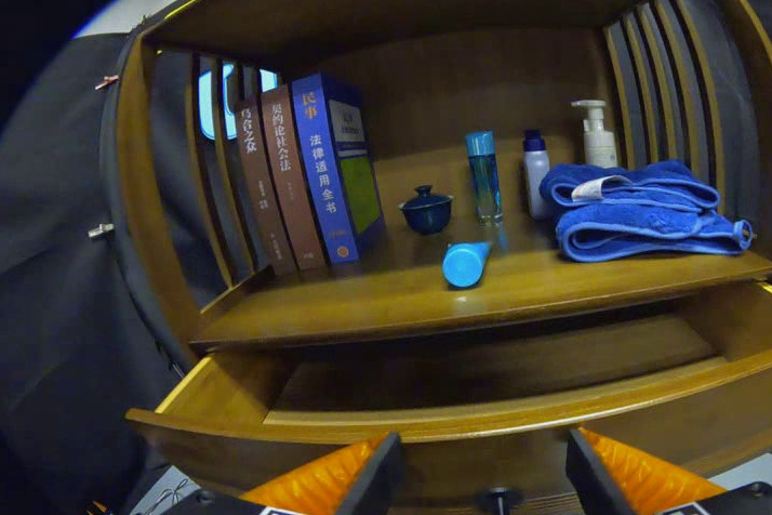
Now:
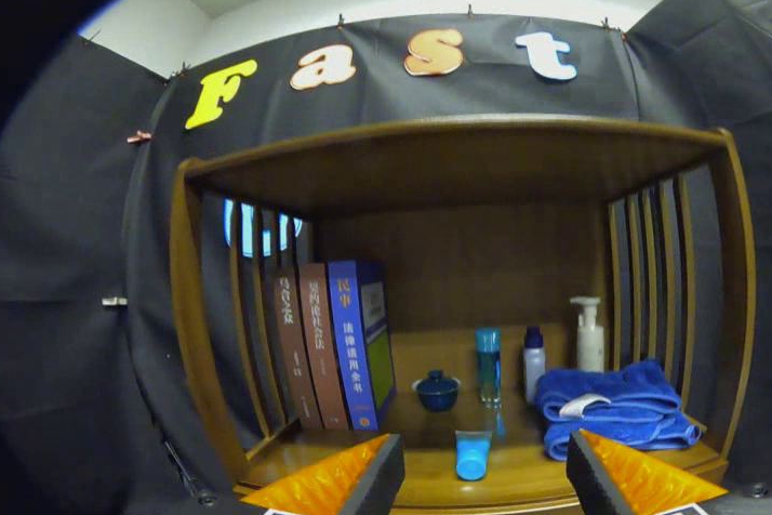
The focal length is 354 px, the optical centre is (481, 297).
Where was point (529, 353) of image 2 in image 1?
[530, 156]
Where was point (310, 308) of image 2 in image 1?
[274, 130]
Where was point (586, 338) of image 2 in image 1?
[595, 142]
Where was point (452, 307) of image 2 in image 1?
[440, 129]
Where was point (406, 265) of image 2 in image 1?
[384, 92]
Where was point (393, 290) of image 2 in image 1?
[372, 116]
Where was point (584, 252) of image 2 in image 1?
[583, 71]
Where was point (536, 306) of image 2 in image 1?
[535, 119]
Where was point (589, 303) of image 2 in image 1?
[594, 106]
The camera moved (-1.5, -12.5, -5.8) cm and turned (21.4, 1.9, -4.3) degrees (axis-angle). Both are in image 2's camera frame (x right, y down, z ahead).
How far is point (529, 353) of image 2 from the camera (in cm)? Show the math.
Same point in image 1: (530, 156)
Lens distortion: too large to triangulate
Depth by eye ≈ 53.3 cm
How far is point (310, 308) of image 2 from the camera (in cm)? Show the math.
Same point in image 1: (274, 130)
Lens distortion: too large to triangulate
Depth by eye ≈ 42.7 cm
